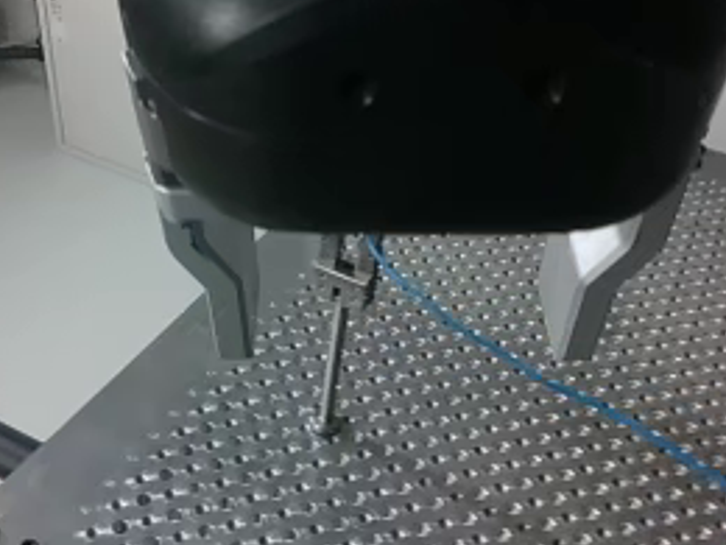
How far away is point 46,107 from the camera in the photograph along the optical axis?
6.940 ft

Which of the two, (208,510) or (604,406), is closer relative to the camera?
(208,510)

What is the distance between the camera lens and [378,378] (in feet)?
1.81

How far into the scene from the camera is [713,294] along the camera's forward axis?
26.21 inches

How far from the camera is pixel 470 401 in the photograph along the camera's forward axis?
546 mm

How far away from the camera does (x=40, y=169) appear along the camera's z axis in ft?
6.25

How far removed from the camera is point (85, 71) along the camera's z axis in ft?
5.89

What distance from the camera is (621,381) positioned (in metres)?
0.58

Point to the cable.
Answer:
[579, 398]

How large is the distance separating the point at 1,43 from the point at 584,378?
200.7cm

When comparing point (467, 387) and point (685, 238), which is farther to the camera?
point (685, 238)

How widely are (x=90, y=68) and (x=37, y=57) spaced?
424 mm

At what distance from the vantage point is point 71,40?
1.76m

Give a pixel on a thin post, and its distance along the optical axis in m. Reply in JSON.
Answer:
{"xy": [336, 353], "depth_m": 0.475}

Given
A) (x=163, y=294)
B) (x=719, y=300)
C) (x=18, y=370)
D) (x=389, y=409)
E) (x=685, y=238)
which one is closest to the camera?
(x=389, y=409)

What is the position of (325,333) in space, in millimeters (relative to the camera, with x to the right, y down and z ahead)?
(-26, 42, 579)

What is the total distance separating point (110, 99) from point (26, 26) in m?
0.48

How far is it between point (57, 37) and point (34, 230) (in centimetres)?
40.8

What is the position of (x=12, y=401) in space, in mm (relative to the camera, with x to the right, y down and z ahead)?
(-585, 214, 1398)
